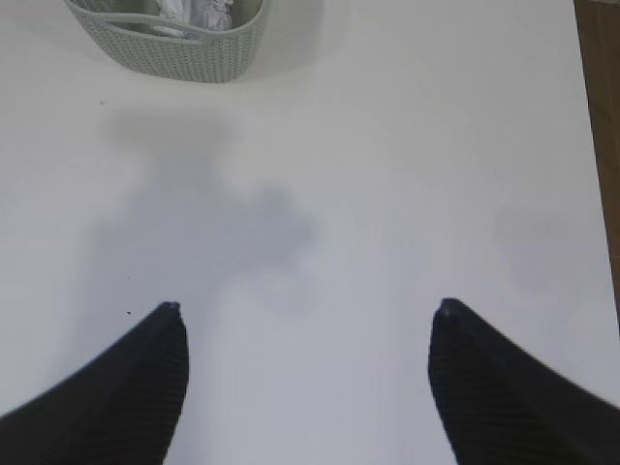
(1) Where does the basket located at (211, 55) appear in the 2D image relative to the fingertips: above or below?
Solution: above
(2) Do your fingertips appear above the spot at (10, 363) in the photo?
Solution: yes
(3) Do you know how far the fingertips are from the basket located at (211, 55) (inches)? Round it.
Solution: 12
